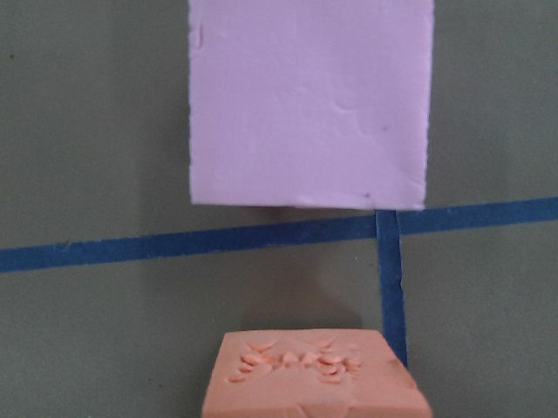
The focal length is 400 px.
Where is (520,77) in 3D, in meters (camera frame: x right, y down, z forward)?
(0.097, -0.054, 0.163)

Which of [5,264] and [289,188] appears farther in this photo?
[5,264]

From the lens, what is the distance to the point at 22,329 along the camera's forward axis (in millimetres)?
169

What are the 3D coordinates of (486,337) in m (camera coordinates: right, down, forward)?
(0.089, 0.054, 0.173)

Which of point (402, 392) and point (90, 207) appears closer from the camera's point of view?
point (402, 392)

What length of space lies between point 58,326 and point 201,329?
0.060m

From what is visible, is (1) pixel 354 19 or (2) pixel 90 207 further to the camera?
(2) pixel 90 207

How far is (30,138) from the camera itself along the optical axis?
0.528ft

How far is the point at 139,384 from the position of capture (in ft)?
0.565

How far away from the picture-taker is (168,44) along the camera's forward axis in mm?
158

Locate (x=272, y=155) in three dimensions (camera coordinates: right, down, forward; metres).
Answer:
(-0.002, -0.014, 0.105)

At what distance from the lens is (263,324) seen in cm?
17.1

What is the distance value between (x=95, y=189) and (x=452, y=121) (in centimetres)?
14.7

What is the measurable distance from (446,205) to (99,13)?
0.519ft

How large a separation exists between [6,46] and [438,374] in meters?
0.222

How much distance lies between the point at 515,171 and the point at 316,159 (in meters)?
0.107

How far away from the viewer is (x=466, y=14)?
16.0 cm

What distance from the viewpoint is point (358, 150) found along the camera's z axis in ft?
0.345

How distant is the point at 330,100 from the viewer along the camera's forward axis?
0.104m

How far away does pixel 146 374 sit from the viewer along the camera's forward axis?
0.563ft

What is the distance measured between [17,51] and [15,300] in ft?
0.330
